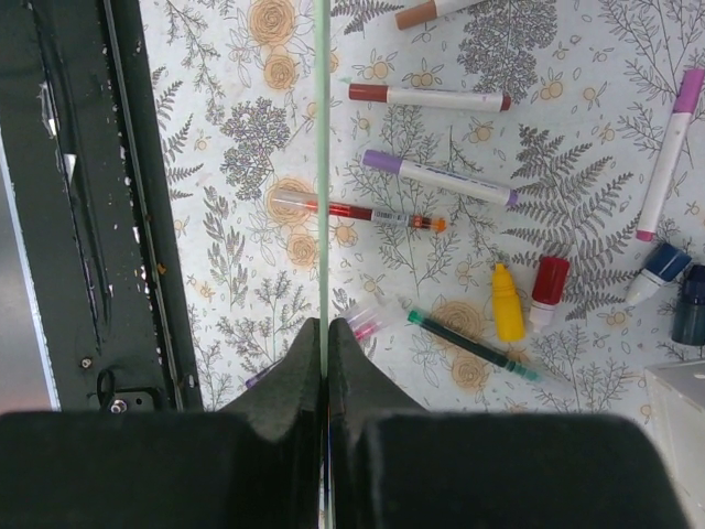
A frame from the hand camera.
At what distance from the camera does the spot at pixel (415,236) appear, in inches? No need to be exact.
15 inches.
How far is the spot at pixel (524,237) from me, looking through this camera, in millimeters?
380 millimeters.
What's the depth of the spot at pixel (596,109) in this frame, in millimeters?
362 millimeters.
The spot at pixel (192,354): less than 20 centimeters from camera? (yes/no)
No.
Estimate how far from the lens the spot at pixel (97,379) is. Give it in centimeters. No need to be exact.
44 centimeters.
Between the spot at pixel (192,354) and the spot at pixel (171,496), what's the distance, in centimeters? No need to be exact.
44 centimeters.
